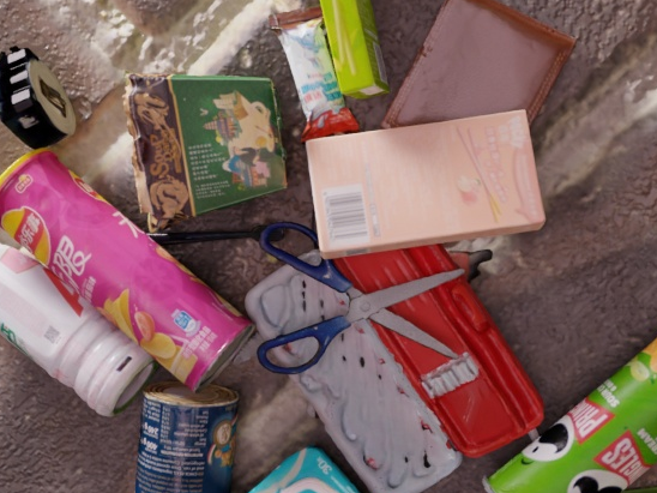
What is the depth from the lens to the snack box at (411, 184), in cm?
77.0
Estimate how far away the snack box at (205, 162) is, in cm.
80.4
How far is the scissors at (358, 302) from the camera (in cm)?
79.6
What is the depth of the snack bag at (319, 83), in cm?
82.0
